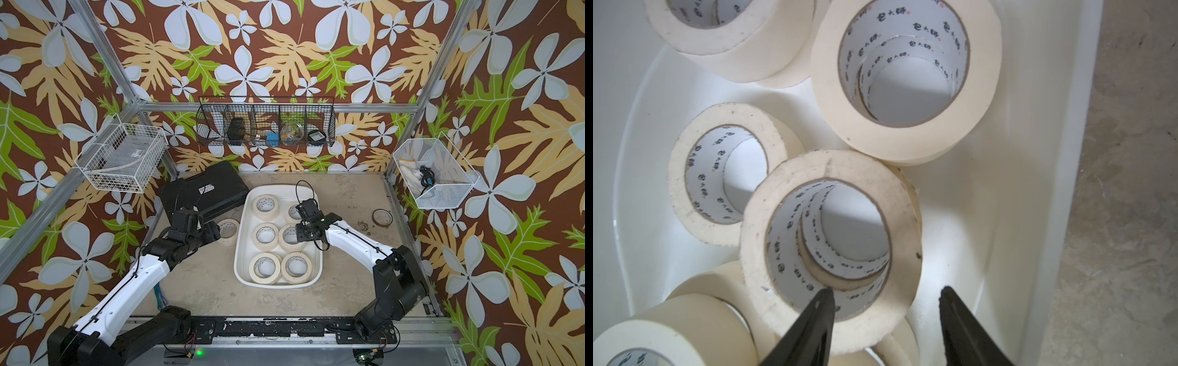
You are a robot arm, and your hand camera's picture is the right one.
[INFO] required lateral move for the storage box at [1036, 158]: Right
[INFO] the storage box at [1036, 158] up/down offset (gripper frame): 0.05 metres up
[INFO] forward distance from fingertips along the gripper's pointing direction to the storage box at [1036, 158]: 0.04 metres
